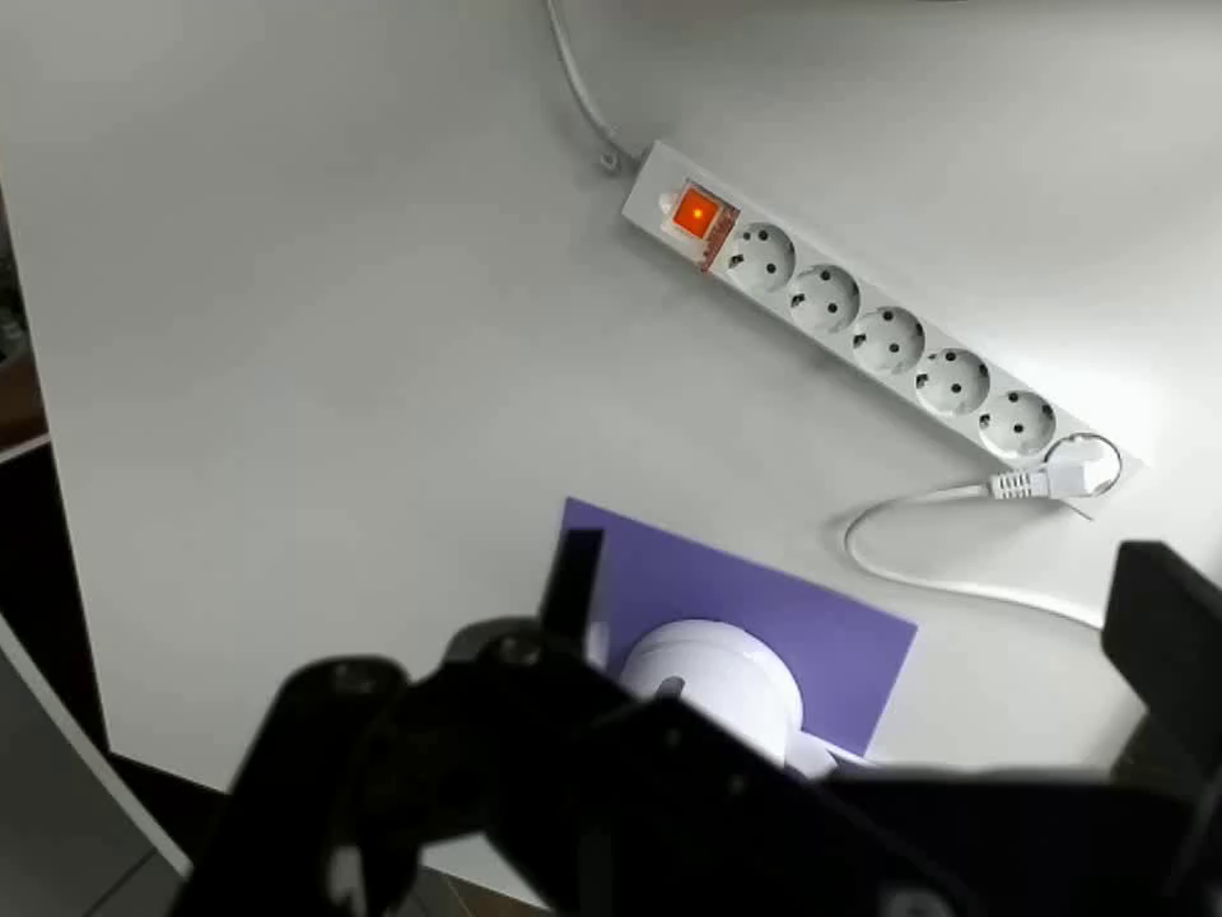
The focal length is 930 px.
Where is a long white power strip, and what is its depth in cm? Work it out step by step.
Pixel: (858, 316)
Opposite edges: (637, 176), (1052, 444)
Span in the image = sqrt((1052 - 637)**2 + (444 - 176)**2) = 494 px
True span ~ 27.8 cm
Depth = focal length * true span / span in the image = 930 * 27.8 / 494 = 52.3 cm
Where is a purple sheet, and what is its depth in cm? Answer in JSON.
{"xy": [808, 623], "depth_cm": 65.0}
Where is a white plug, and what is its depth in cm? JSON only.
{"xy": [1082, 466], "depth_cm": 50.3}
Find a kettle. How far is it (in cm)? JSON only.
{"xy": [717, 676], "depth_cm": 62.2}
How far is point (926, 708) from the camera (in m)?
0.654
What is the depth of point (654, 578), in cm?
67.2
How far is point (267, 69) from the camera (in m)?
0.602
